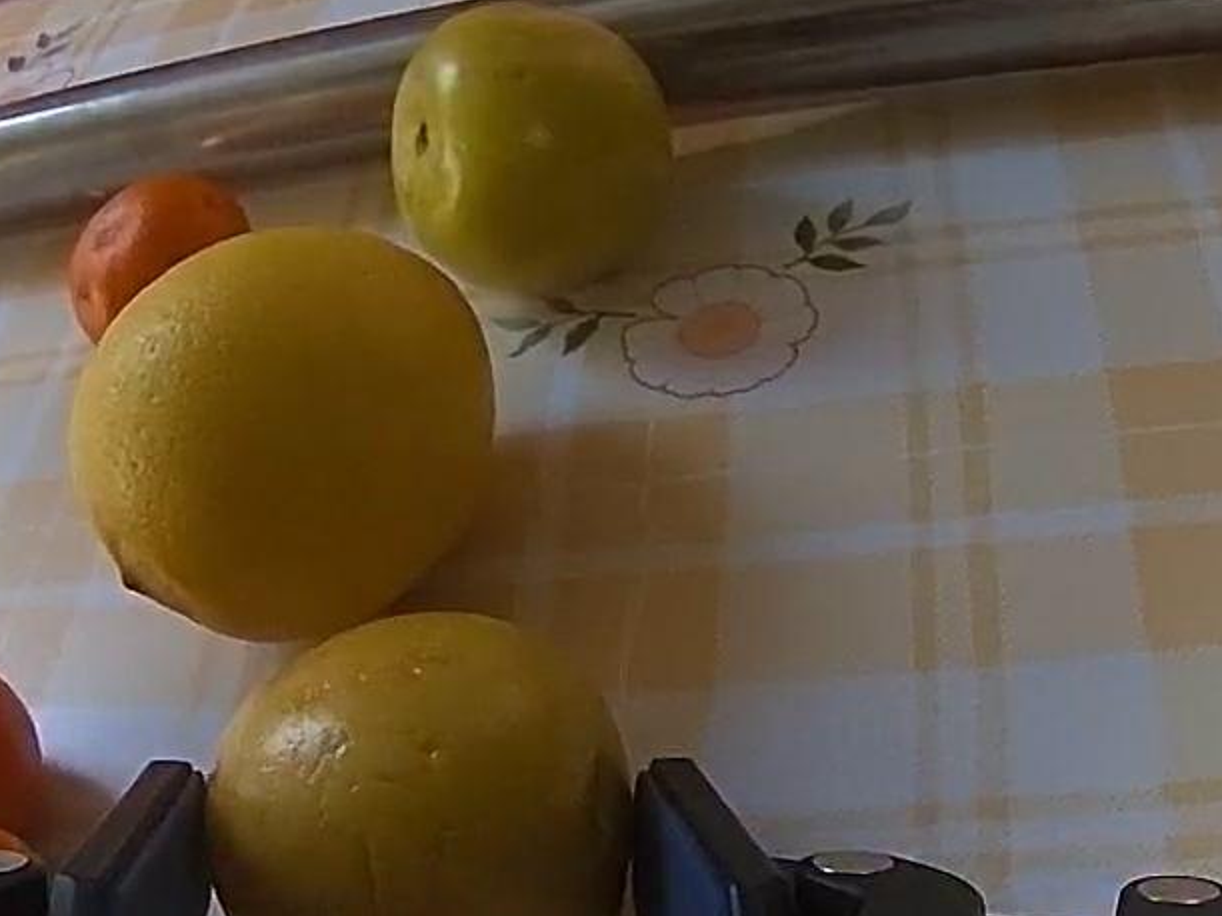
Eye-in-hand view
**Question:** From this camera angle, which side of the green fruit at pixel (533, 171) should you avoid searching to find the big yellow citrus at pixel (283, 431): left or right?
A. left
B. right
**Answer:** B

**Question:** Suppose a lens blur is added that grows stronger with distance from the camera. Which of the big yellow citrus at pixel (283, 431) or the yellow-green citrus at pixel (423, 821) would be more blurred?
A. the big yellow citrus
B. the yellow-green citrus
**Answer:** A

**Question:** For an arm entering from the right edge of the camera's view, which of the green fruit at pixel (533, 171) or the big yellow citrus at pixel (283, 431) is first in line?
A. the green fruit
B. the big yellow citrus
**Answer:** A

**Question:** Rebuilding this photo as paper cutout layers, should the yellow-green citrus at pixel (423, 821) be placed behind the green fruit at pixel (533, 171)?
A. no
B. yes
**Answer:** A

